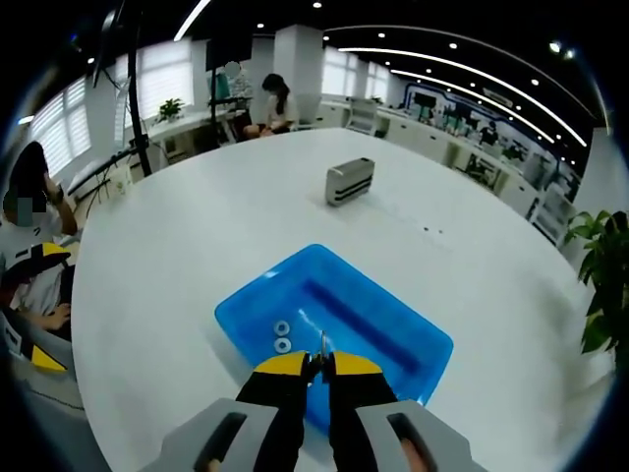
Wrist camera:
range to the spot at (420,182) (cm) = 49.7
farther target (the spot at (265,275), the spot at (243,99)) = spot at (243,99)
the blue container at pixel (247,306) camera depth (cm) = 16.8
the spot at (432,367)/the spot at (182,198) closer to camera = spot at (432,367)
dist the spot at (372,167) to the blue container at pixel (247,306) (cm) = 33.4
